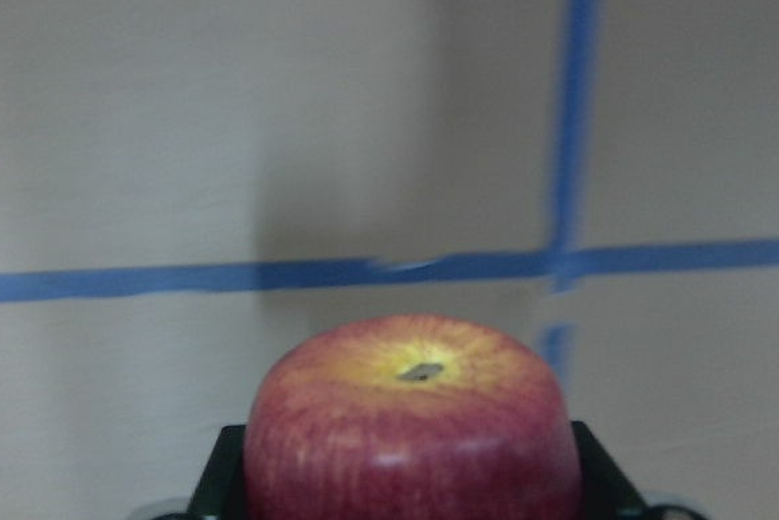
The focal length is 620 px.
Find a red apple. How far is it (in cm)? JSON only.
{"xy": [400, 429], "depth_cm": 11.5}
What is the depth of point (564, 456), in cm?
12.5
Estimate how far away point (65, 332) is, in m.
0.219
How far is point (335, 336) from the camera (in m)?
0.147
